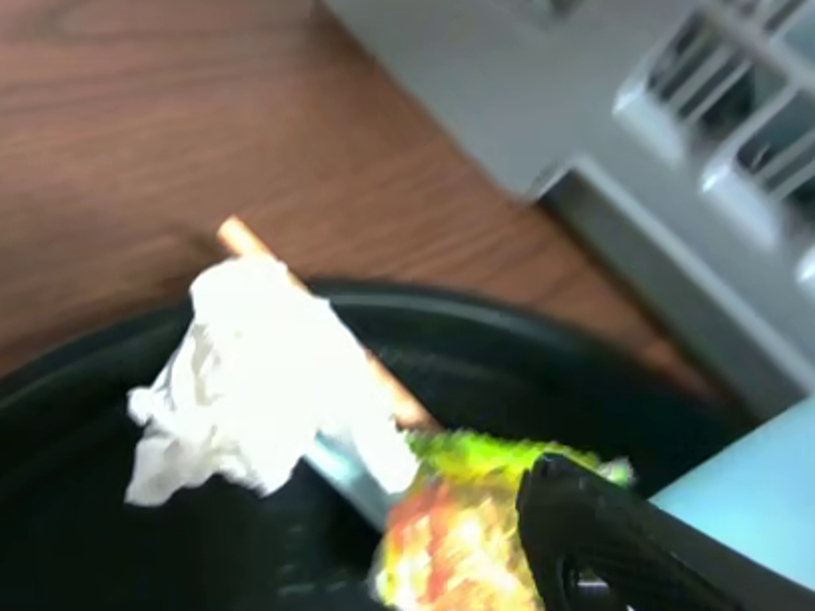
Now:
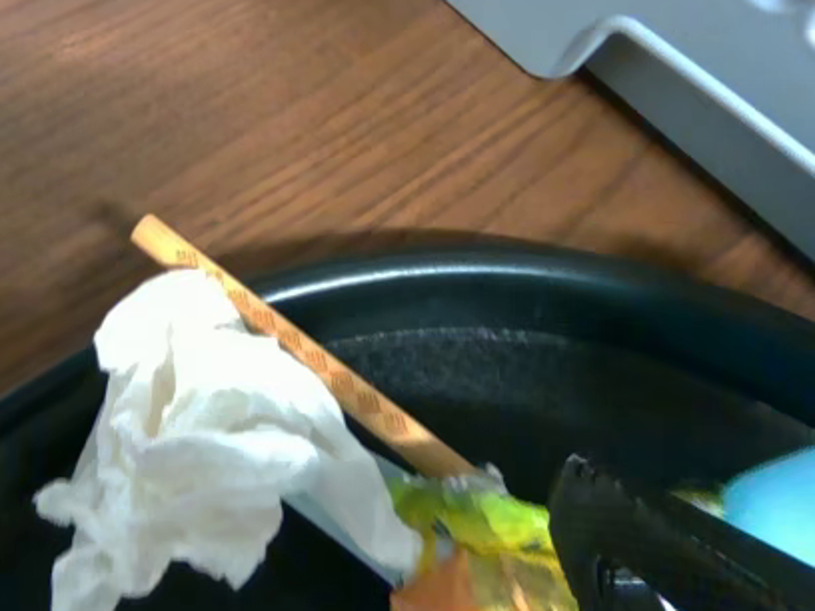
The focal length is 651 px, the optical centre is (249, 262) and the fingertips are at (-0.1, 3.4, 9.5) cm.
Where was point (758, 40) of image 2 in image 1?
[665, 185]
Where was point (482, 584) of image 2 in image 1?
[459, 497]
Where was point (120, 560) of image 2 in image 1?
[184, 453]
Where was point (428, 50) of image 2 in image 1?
[432, 166]
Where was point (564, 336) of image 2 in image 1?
[518, 377]
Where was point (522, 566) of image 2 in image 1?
[489, 488]
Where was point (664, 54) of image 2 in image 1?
[605, 188]
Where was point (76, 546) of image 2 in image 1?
[152, 437]
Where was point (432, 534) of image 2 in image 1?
[423, 465]
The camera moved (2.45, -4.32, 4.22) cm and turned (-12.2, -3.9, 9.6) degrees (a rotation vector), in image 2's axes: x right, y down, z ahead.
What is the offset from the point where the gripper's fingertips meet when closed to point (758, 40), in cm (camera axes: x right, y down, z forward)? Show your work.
Same point in image 1: (665, 185)
Lens distortion: small
Corrected for the turn = (665, 185) rotated by (12.2, 3.9, -9.6) degrees = (726, -51)
Shift in y = -51 - 40 = -91 px
Pixels from centre = -51 - 262 = -313 px
Depth = (focal length * move down - pixels from centre * move ahead) / shift = (651 * (-4.32) - (-313) * 4.22) / (-91) = (-2812.32 - (-1320.86)) / (-91) = -1491.46 / (-91) = 16.4 cm
Right of the camera ≈ 13.0 cm
Down from the camera ≈ -5.7 cm
Offset = (right, down, depth) - fingertips = (13.0, -5.7, 16.4) - (-0.1, 3.4, 9.5) = (13.1, -9.1, 6.9) cm
Between the fingers? no
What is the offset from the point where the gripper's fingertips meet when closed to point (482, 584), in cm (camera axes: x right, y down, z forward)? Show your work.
Same point in image 1: (459, 497)
Lens distortion: small
Corrected for the turn = (459, 497) rotated by (12.2, 3.9, -9.6) degrees = (522, 314)
Shift in y = 314 - 584 = -270 px
Pixels from centre = 314 - 262 = 52 px
Depth = (focal length * move down - pixels from centre * move ahead) / shift = (651 * (-4.32) - 52 * 4.22) / (-270) = (-2812.32 - 219.44) / (-270) = -3031.76 / (-270) = 11.2 cm
Right of the camera = (x - centre x) * depth / focal length = (482 - 249) * 11.2 / 651 = 4.0 cm
Down from the camera = (y - centre y) * depth / focal length = (584 - 262) * 11.2 / 651 = 5.5 cm
Offset = (right, down, depth) - fingertips = (4.0, 5.5, 11.2) - (-0.1, 3.4, 9.5) = (4.1, 2.1, 1.7) cm
Between the fingers? no
